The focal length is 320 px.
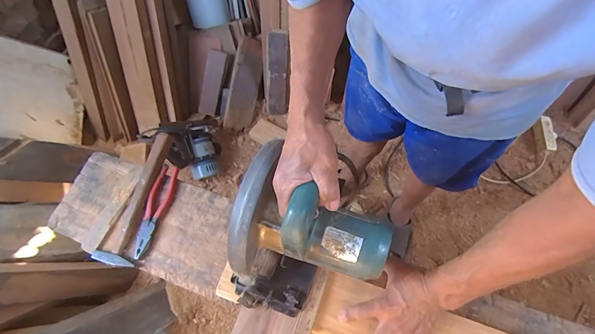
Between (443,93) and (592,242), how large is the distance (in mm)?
264

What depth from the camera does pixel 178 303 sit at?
1008 mm

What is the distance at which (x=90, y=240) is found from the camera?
616mm

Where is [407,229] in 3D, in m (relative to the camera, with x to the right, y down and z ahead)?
(0.403, 0.232, 1.177)

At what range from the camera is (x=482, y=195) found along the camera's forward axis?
1.217 meters

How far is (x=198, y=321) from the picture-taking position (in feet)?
3.287

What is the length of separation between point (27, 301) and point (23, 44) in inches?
33.24

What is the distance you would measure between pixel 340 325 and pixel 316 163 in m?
0.290

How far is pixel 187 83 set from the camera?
4.369 ft

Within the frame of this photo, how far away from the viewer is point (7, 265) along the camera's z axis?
758 mm

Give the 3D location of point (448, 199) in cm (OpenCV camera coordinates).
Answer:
(57.9, 12.5, 123.1)

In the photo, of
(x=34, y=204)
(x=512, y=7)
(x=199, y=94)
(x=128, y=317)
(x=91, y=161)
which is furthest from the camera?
(x=199, y=94)

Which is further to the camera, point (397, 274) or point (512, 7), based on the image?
point (397, 274)

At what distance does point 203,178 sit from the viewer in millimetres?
1232

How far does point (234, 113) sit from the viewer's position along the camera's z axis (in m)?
1.351

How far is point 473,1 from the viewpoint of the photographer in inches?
10.10

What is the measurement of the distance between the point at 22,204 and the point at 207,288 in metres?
0.733

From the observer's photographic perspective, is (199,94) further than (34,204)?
Yes

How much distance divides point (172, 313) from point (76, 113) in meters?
0.860

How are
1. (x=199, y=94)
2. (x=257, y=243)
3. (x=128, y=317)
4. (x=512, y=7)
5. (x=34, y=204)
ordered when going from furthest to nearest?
(x=199, y=94)
(x=34, y=204)
(x=128, y=317)
(x=257, y=243)
(x=512, y=7)

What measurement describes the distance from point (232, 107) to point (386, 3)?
3.517 ft

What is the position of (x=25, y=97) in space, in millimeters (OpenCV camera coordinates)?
(-916, -235, 1079)
